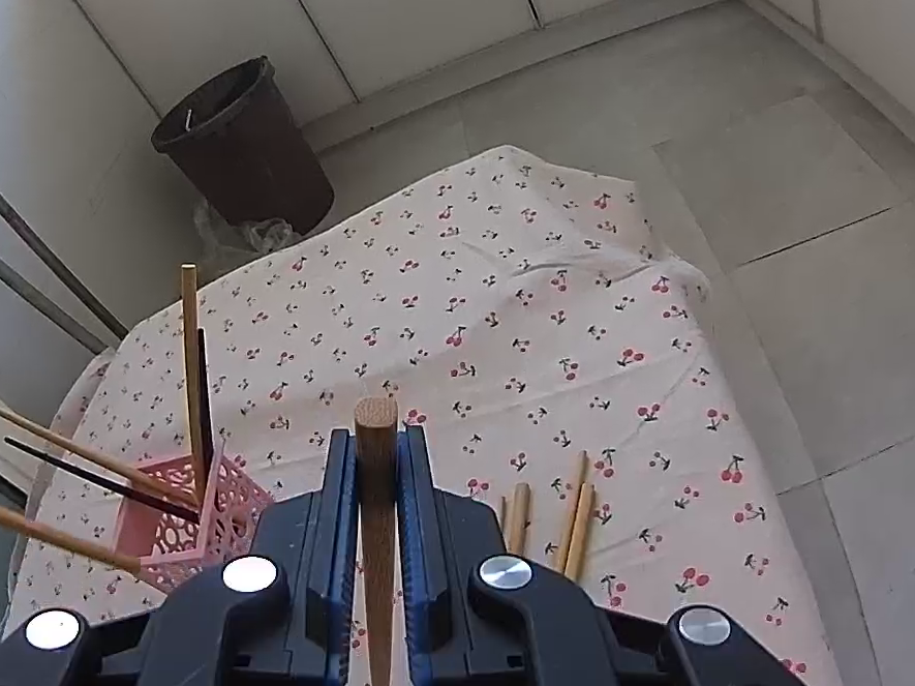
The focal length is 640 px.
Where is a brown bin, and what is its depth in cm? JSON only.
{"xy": [243, 144], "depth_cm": 103.8}
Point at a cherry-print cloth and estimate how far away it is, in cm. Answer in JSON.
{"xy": [493, 317], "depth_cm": 45.2}
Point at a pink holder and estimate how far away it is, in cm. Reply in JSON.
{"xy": [202, 534], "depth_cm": 31.2}
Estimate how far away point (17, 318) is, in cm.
78.3
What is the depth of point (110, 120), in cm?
113.3
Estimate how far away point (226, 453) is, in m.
0.495
